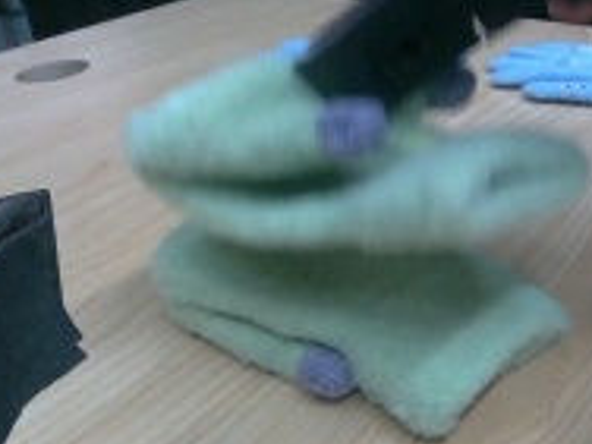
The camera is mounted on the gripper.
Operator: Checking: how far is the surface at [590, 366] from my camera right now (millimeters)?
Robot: 184mm.
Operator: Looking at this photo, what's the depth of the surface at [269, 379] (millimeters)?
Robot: 193mm.
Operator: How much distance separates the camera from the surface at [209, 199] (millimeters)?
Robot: 172mm.
